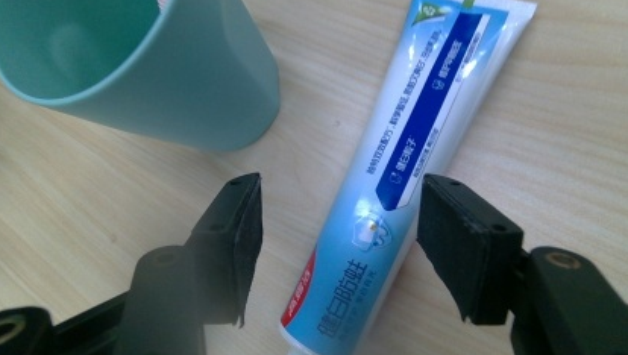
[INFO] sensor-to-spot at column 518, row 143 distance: 15.5 cm.
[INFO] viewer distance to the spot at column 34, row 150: 24.5 cm.
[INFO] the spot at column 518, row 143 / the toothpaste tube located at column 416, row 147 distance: 5.4 cm.
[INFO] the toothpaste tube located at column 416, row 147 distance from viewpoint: 14.1 cm.
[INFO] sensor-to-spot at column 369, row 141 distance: 15.0 cm.
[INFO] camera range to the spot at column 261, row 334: 17.5 cm.
